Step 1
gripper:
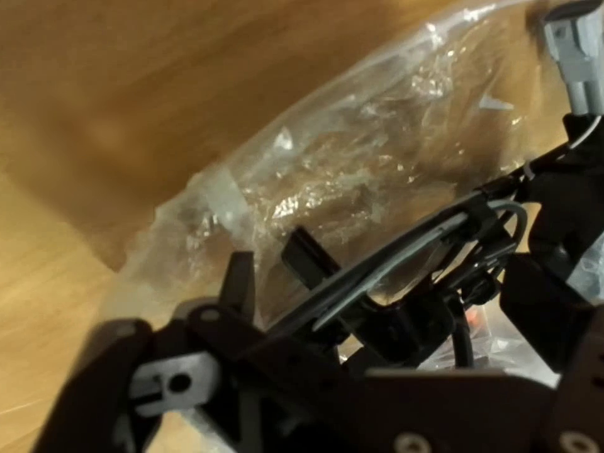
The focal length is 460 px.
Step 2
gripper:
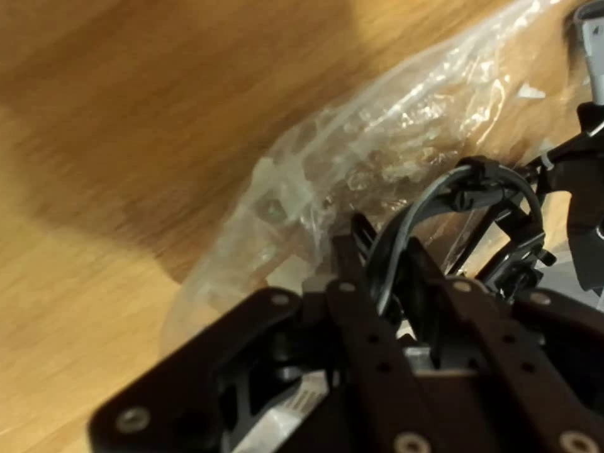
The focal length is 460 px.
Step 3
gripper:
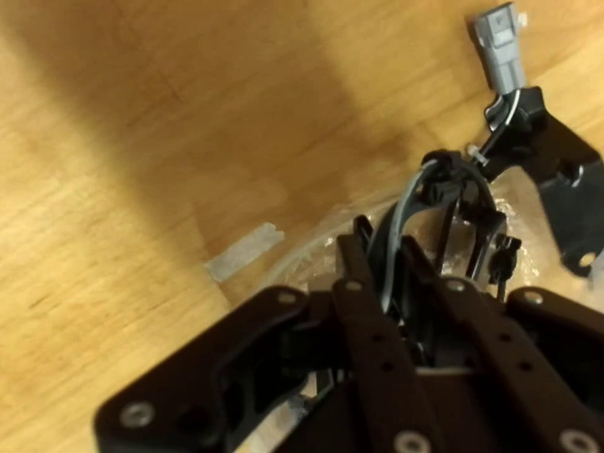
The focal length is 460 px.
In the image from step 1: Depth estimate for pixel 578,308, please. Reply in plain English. Seen from the camera, pixel 578,308 lies at a depth of 4.9 in.
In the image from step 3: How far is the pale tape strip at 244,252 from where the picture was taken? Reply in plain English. The estimated depth of the pale tape strip at 244,252 from the camera is 9.0 in.
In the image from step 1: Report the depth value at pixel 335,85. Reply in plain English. Relative to the camera, pixel 335,85 sits at a depth of 5.7 in.
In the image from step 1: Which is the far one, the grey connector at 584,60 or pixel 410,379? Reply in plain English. Depth comparison of the grey connector at 584,60 and pixel 410,379: the farther is the grey connector at 584,60.
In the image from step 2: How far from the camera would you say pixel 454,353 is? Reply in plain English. From the look of it, pixel 454,353 is 4.4 in from the camera.
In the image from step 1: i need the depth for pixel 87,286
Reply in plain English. From where the picture was taken, pixel 87,286 is about 6.5 in away.
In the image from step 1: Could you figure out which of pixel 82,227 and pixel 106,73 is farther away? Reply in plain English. Out of pixel 82,227 and pixel 106,73, the one further from the camera is pixel 82,227.
